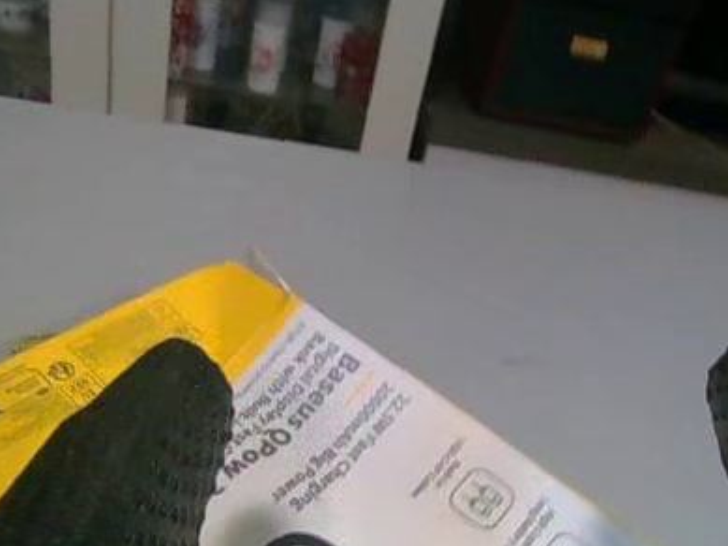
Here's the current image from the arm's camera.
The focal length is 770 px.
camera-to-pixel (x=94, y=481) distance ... 6.8 cm
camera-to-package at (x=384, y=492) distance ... 16.0 cm
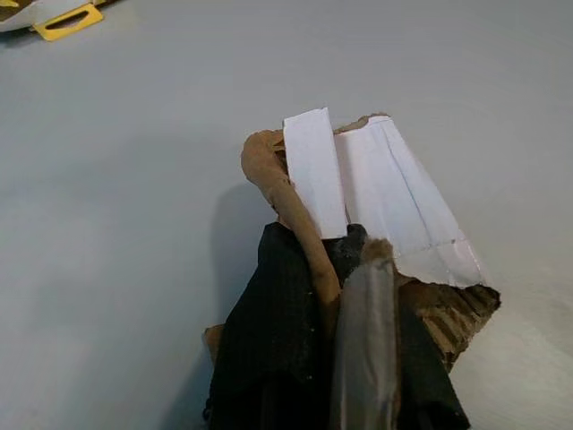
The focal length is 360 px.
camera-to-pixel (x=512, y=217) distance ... 13.0 cm
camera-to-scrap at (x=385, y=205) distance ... 11.6 cm
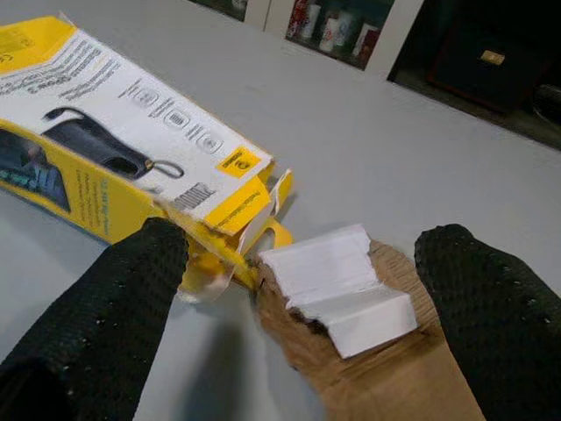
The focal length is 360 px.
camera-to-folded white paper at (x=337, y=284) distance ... 17.3 cm
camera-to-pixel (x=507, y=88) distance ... 89.6 cm
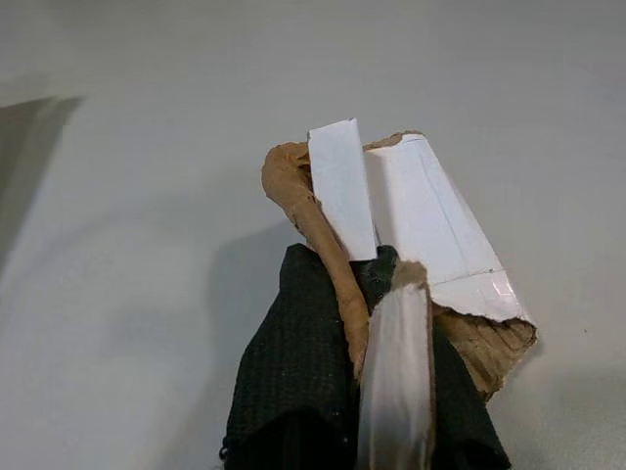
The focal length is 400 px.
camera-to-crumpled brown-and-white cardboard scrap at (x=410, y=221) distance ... 12.1 cm
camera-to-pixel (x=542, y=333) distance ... 12.0 cm
